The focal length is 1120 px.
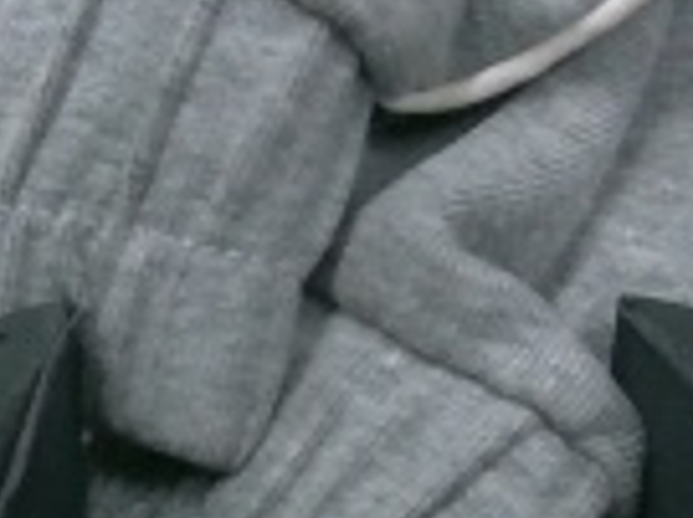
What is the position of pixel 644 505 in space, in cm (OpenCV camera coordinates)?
(2.2, 1.8, 8.3)

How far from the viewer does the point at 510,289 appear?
0.280 feet

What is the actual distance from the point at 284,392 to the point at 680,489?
1.14 inches

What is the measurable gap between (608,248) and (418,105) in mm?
21

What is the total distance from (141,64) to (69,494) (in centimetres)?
3.3

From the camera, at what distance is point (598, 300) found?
0.308 feet

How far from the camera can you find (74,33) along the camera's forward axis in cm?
8.8

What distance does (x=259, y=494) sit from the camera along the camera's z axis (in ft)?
0.265

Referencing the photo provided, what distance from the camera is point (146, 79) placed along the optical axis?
0.283ft

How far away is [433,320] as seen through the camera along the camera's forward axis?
0.084 m

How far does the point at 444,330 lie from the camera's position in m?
0.084

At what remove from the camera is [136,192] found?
8.4cm

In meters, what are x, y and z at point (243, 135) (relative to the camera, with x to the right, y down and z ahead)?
(-0.008, -0.009, 0.085)

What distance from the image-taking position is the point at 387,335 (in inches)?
3.38

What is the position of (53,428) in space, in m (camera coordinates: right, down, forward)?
(-0.020, 0.012, 0.076)

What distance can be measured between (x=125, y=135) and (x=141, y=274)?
0.036 ft
